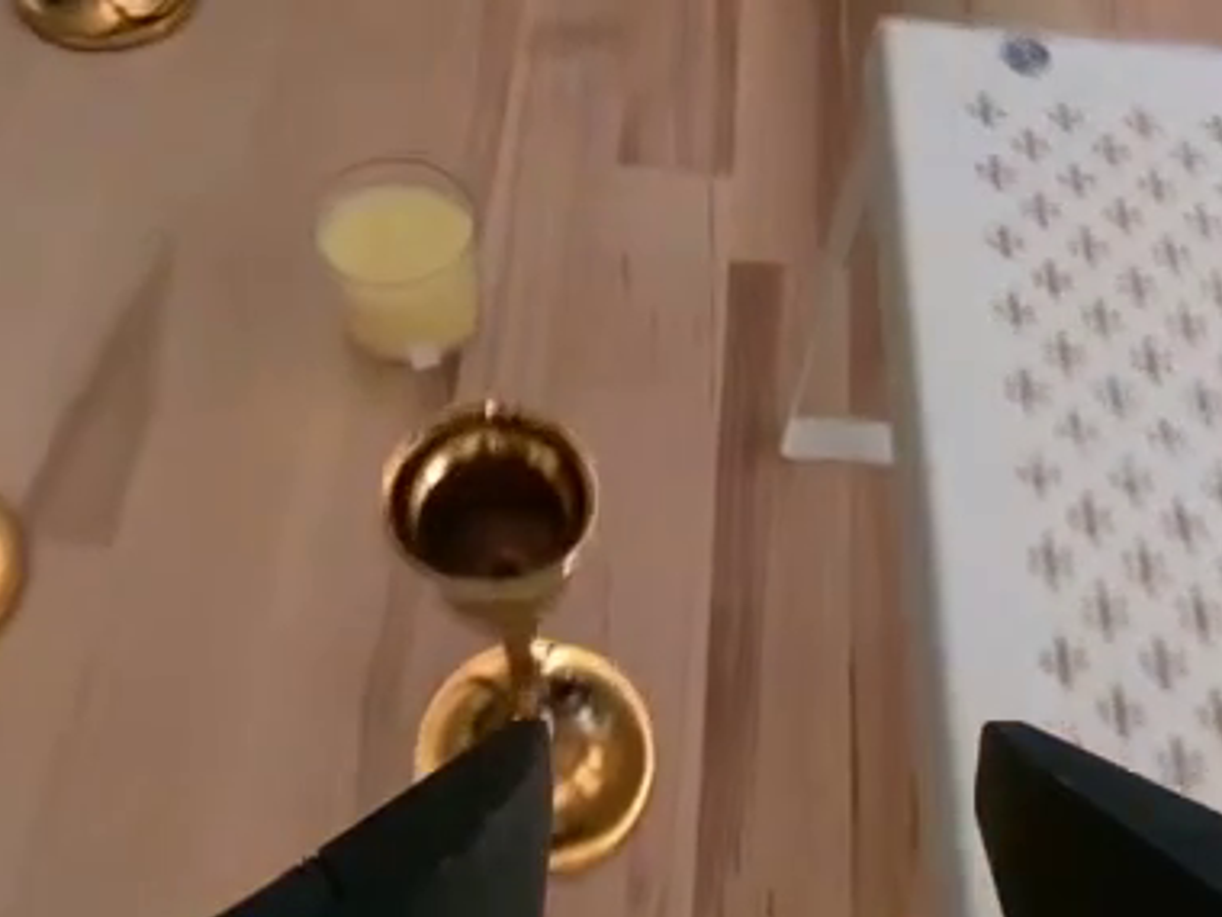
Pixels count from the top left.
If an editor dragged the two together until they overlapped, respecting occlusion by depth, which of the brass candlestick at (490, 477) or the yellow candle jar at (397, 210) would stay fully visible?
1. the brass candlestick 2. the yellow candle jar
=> 1.
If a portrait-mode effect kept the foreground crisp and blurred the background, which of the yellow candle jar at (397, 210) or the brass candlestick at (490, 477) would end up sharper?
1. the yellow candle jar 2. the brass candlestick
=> 2.
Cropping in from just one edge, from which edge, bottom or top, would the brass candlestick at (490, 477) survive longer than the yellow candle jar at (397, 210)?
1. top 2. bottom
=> 1.
